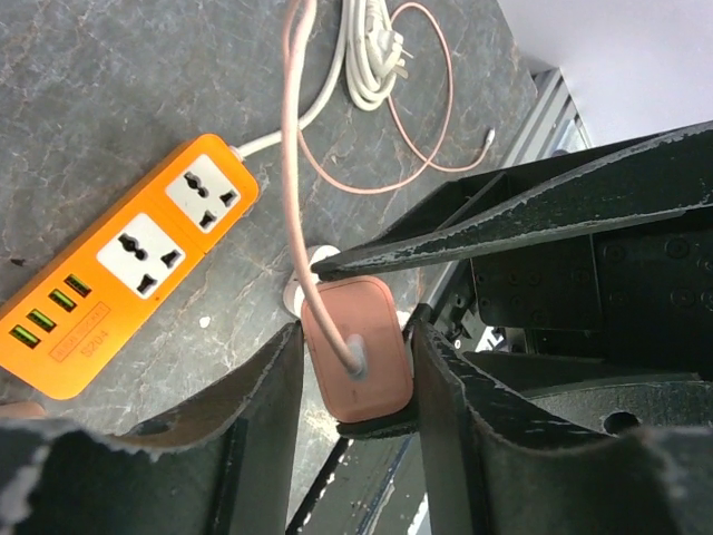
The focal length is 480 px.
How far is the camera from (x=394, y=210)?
0.42 m

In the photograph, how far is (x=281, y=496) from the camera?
0.10m

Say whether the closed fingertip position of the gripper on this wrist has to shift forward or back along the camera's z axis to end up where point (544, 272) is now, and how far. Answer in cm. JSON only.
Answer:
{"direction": "forward", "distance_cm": 2.2}

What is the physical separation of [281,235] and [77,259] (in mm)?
139

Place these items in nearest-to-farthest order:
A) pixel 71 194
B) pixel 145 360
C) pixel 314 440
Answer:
pixel 71 194
pixel 145 360
pixel 314 440

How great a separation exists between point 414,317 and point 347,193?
0.13 metres

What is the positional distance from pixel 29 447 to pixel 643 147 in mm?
141

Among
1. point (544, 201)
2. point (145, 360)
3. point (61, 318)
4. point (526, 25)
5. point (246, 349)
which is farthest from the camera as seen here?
point (526, 25)

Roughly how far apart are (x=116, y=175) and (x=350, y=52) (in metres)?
0.20

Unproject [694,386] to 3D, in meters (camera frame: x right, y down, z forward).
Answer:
(0.092, 0.032, 0.128)

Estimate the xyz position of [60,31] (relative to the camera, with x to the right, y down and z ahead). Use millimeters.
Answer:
(-156, -125, 256)

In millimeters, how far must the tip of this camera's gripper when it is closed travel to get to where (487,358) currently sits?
49

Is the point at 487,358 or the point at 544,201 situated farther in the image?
the point at 487,358

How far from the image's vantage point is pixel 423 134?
1.462ft

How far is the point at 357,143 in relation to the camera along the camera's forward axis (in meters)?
0.39

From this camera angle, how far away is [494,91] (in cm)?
52.0

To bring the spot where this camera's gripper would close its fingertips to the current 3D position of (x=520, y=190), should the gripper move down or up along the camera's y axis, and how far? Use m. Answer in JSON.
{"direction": "up", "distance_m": 0.046}

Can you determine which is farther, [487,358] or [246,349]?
[246,349]

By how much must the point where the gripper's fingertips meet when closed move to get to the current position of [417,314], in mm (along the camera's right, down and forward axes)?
(55, 24, 289)

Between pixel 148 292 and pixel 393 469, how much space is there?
270 millimetres

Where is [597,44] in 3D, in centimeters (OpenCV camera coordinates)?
(28.5, -26.3, 56.1)

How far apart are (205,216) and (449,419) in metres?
0.24

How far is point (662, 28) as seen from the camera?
511mm

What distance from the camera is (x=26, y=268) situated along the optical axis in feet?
0.81

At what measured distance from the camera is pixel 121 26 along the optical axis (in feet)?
0.90

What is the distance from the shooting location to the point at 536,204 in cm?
13.2

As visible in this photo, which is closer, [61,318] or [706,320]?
[706,320]
